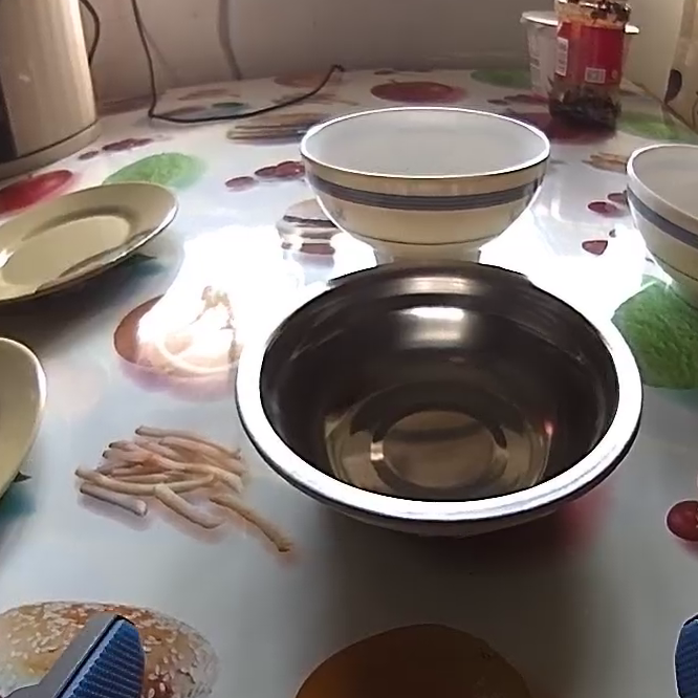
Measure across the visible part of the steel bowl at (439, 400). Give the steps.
True size ≈ 12.5 cm
Opposite edges: (238, 407), (641, 390)
Size in the image = √((641 - 238)² + (407 - 390)²) = 403 px
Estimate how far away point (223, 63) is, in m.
0.668
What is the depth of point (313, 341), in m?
0.231
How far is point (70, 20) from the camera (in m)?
0.447
